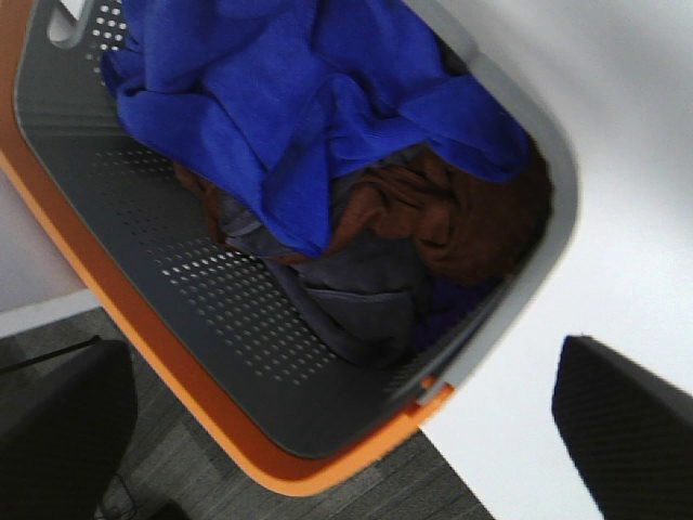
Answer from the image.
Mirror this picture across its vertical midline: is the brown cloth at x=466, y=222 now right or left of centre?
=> left
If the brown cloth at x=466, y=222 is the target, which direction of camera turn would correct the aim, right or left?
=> right
